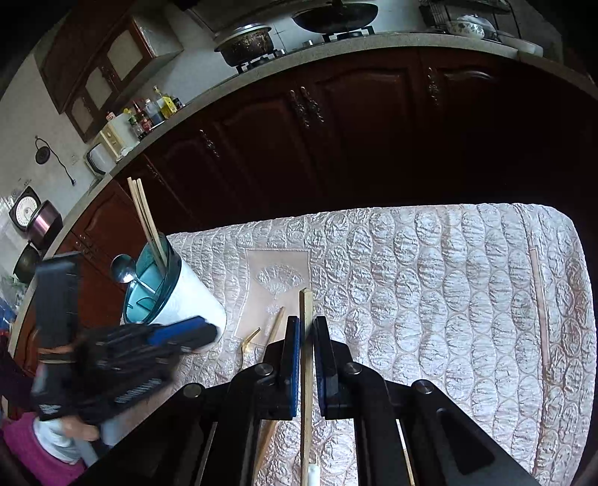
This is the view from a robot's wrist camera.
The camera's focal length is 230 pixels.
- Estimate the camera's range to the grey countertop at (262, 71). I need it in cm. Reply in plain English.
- In camera coordinates, the grey countertop at (262, 71) has a depth of 51.7 cm.
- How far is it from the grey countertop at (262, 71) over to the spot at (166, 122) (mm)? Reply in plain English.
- The grey countertop at (262, 71) and the spot at (166, 122) sit about 456 mm from each other.
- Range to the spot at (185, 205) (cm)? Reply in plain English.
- From the lens, the spot at (185, 205) is about 108.9 cm away.
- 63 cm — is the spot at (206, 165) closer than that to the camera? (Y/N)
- N
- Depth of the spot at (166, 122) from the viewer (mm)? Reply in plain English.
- Along the camera's viewing axis, the spot at (166, 122) is 683 mm out.
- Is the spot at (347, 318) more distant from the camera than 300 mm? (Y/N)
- N
